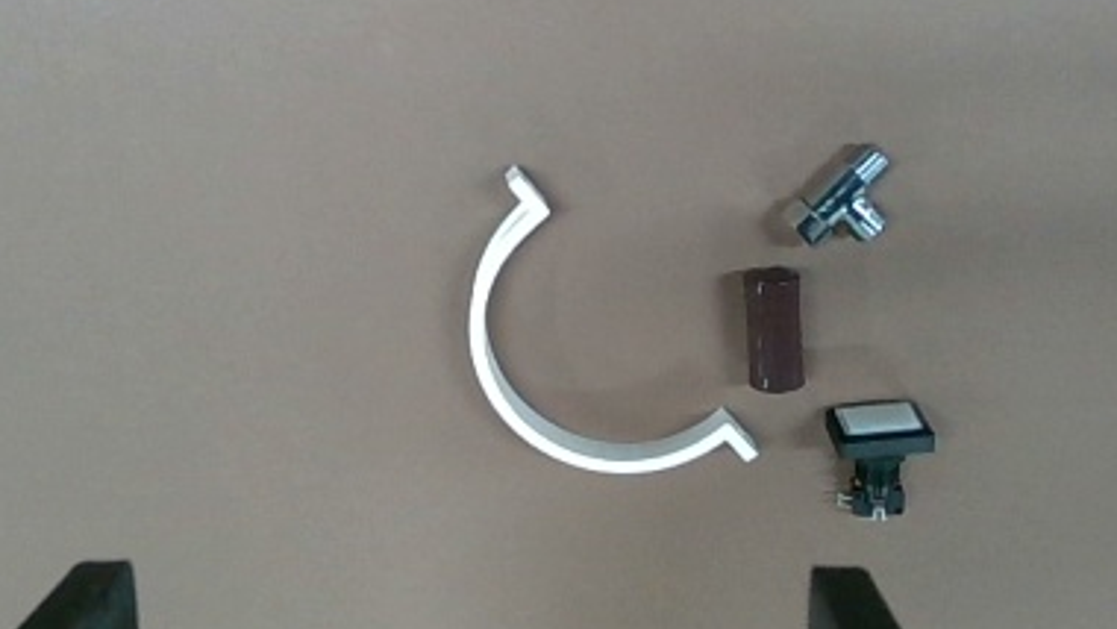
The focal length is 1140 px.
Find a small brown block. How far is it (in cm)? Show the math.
Location: (771, 324)
Opposite edges: (769, 268), (775, 391)
Size in the image = sqrt((775 - 769)^2 + (391 - 268)^2) = 123 px
Actual size: about 6.6 cm
Distance = focal length * actual size / size in the image = 1140 * 6.6 / 123 = 61.2 cm
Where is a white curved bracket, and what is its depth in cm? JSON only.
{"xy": [501, 392], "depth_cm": 60.1}
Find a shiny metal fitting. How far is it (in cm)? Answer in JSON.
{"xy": [856, 198], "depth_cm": 58.1}
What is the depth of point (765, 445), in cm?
62.9
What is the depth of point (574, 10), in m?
0.579
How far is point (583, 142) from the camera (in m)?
0.594
